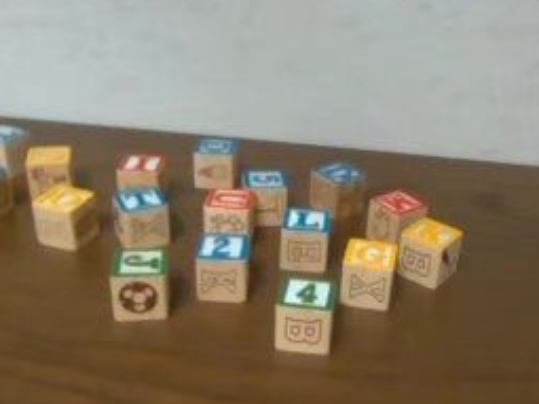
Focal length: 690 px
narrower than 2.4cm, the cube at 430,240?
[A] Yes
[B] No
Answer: B
